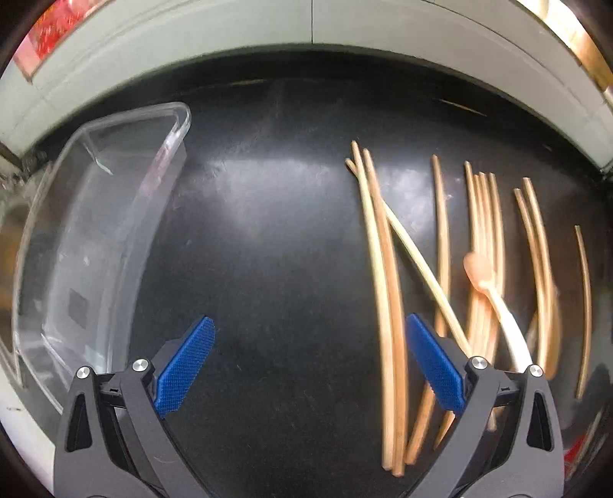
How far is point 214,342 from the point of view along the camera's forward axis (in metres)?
0.130

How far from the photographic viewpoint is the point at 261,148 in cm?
17.1

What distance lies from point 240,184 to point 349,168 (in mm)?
80

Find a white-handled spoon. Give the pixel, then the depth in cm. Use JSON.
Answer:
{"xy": [499, 303], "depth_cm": 12.1}

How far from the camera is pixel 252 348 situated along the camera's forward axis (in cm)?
13.0

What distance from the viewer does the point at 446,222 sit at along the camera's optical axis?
15.1cm

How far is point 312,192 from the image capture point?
0.158 metres

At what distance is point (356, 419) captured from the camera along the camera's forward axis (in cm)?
11.5

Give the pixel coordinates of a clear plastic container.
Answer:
[95, 237]

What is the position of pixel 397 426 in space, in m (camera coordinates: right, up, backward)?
(0.058, -0.114, -0.112)

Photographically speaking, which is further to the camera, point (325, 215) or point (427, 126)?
point (427, 126)

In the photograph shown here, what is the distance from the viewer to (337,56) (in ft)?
0.574

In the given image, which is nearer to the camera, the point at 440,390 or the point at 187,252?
the point at 440,390

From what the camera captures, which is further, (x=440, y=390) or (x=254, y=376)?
(x=254, y=376)

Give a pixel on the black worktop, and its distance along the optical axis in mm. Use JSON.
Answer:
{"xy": [267, 248], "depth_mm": 147}

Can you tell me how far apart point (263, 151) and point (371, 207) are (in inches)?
3.61

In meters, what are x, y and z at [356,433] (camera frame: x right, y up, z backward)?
(0.031, -0.115, -0.112)

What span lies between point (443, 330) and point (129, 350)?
0.728 feet

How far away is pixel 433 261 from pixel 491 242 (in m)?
0.061

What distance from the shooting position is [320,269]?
5.63 inches
